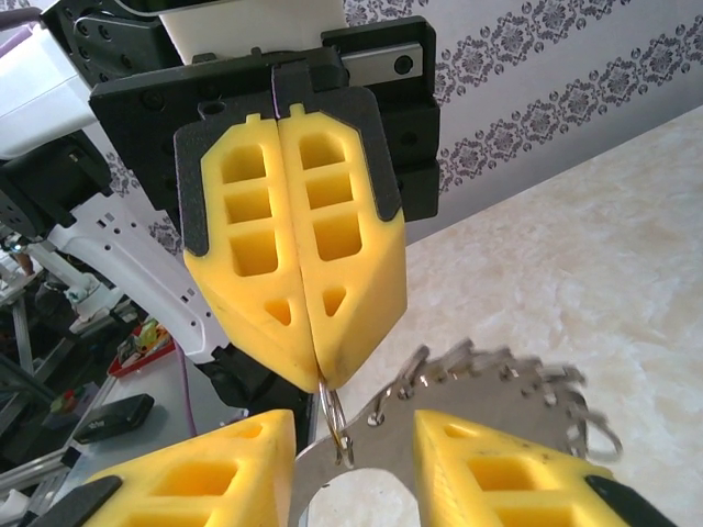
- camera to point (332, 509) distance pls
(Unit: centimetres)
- approximately 41.8 centimetres
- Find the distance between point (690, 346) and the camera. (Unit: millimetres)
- approximately 362 millimetres
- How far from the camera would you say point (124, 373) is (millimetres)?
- approximately 924 millimetres
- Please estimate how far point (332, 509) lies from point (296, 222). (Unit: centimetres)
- approximately 40.4 centimetres
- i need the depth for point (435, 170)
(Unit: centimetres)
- approximately 15.3 centimetres
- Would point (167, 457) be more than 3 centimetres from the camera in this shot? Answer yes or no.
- yes
